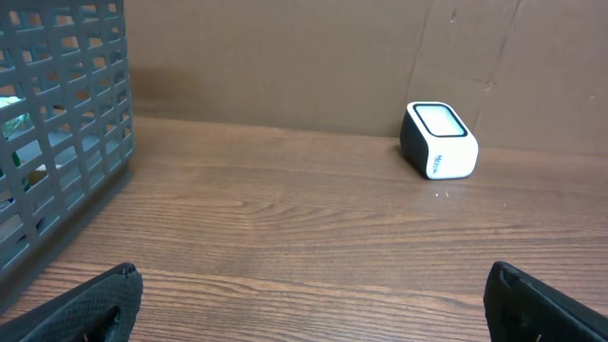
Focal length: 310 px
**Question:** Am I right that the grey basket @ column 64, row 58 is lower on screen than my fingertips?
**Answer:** No.

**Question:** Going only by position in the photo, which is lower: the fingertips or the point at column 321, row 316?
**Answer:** The point at column 321, row 316.

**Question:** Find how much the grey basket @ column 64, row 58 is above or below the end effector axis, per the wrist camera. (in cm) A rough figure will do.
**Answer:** Up 5 cm.

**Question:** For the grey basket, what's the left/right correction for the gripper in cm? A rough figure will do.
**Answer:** Left 20 cm.

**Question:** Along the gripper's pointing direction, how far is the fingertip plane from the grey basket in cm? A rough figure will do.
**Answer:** Roughly 20 cm.

